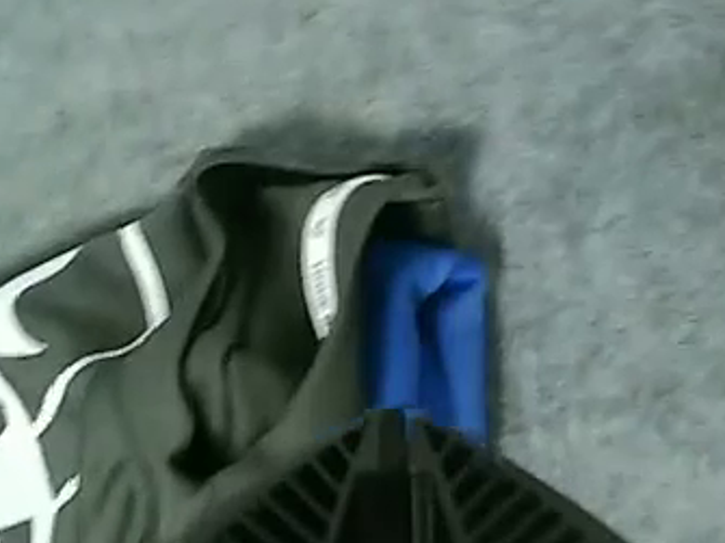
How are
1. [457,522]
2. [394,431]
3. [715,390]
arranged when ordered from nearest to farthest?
[457,522] < [394,431] < [715,390]

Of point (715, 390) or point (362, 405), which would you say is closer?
point (362, 405)

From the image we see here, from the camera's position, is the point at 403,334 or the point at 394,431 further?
the point at 403,334

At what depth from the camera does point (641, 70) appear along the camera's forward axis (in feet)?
0.921

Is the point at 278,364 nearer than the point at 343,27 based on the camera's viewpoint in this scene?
Yes

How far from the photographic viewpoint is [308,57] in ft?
1.029

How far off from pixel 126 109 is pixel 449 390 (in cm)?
14.8

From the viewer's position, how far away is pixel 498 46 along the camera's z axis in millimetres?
294

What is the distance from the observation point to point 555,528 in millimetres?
104

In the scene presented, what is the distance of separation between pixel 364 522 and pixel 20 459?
0.188 m

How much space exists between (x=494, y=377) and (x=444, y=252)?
0.151ft

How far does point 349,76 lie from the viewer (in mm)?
309

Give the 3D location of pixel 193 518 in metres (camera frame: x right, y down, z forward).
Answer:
(-0.038, 0.056, 0.226)

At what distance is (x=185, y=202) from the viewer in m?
0.295

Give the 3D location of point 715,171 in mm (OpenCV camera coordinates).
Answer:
(101, -29, 273)

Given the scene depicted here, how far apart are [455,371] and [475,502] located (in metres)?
0.161

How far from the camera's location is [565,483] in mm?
283

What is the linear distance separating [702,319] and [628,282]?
23 mm

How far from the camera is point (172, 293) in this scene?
11.32 inches

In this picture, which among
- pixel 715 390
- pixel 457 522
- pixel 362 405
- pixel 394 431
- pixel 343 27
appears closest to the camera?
pixel 457 522

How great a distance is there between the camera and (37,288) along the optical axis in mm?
286

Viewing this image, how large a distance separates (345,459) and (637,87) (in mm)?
194

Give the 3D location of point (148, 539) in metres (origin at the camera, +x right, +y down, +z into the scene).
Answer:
(-0.051, 0.064, 0.242)
